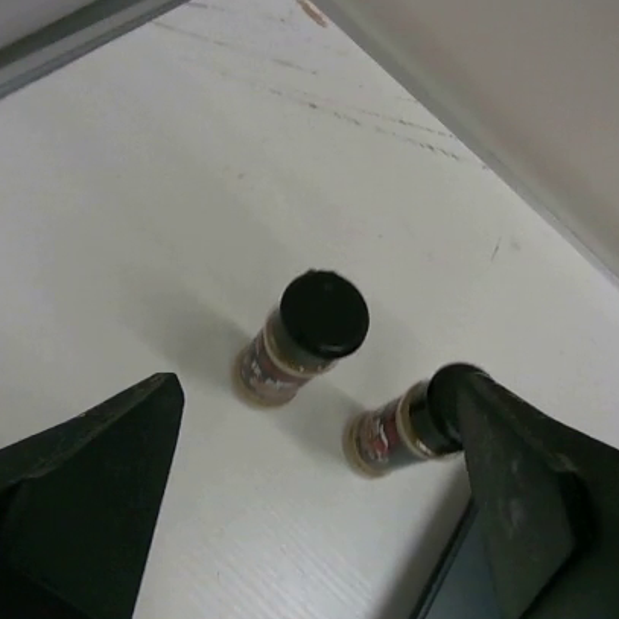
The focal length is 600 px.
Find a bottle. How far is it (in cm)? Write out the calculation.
Pixel: (318, 327)
Edges: (271, 314), (327, 370)
Apparent span = sqrt((327 - 271)^2 + (370 - 314)^2) = 79 px
Actual span: about 3.5 cm
Distance = focal length * actual span / apparent span = 600 * 3.5 / 79 = 26.6 cm
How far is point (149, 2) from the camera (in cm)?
42.0
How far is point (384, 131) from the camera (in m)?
0.457
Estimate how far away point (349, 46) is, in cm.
47.8
